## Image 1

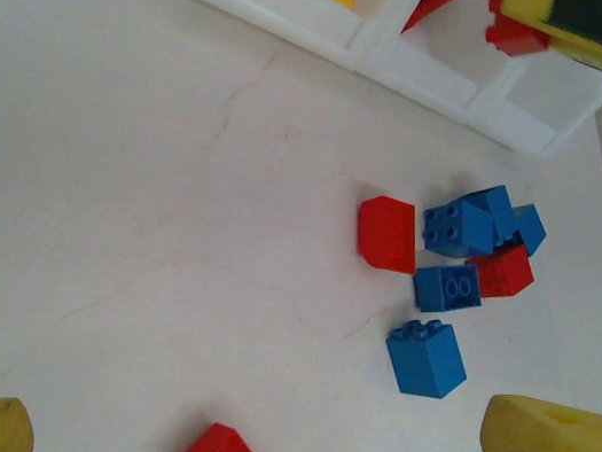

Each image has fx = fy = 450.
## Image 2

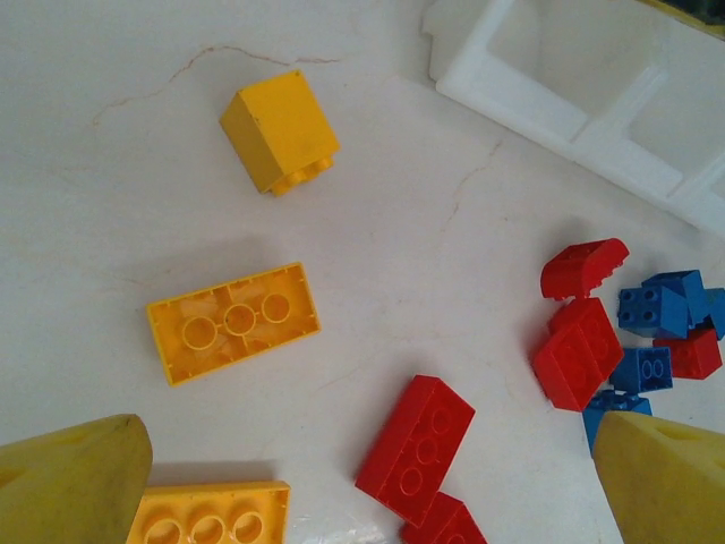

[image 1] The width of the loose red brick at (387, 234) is 3.8 cm.
